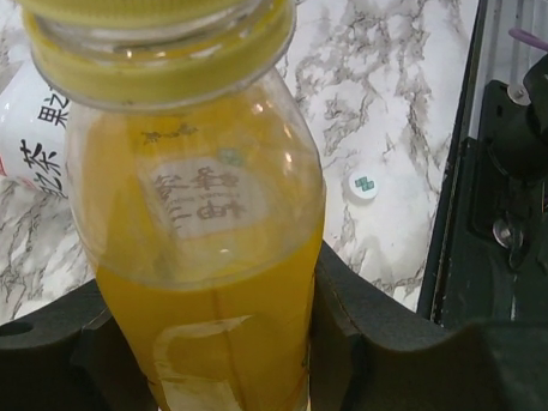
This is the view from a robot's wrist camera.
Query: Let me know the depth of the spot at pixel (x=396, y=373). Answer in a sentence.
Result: The distance between the lens and the spot at pixel (x=396, y=373) is 5.6 cm.
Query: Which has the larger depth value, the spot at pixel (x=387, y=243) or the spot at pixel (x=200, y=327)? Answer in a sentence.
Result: Measured from the camera, the farther of the spot at pixel (x=387, y=243) and the spot at pixel (x=200, y=327) is the spot at pixel (x=387, y=243).
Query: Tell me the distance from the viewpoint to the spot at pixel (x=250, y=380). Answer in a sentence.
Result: The spot at pixel (x=250, y=380) has a depth from the camera of 9.9 cm.
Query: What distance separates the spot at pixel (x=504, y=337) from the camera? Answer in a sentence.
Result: The spot at pixel (x=504, y=337) is at a depth of 3.7 cm.
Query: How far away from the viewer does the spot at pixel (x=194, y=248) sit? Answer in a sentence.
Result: The distance from the camera to the spot at pixel (x=194, y=248) comes out to 7.7 cm.
